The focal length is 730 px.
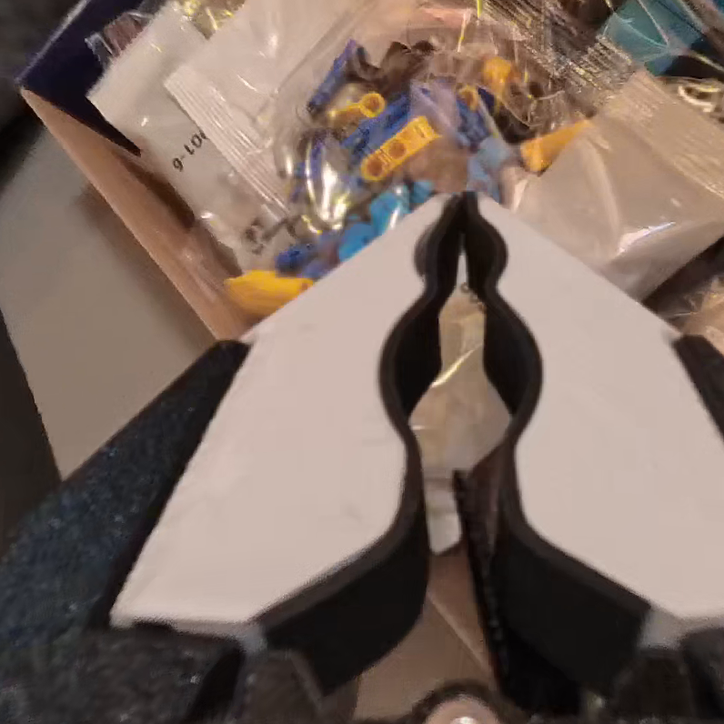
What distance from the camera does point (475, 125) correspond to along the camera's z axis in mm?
188

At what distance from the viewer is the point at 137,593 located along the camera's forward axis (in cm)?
7.3

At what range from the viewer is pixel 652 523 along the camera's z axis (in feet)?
0.23

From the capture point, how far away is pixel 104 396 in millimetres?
300

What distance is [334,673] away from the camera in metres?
0.08

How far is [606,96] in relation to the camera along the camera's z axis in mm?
171

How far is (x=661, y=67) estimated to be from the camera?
165 millimetres
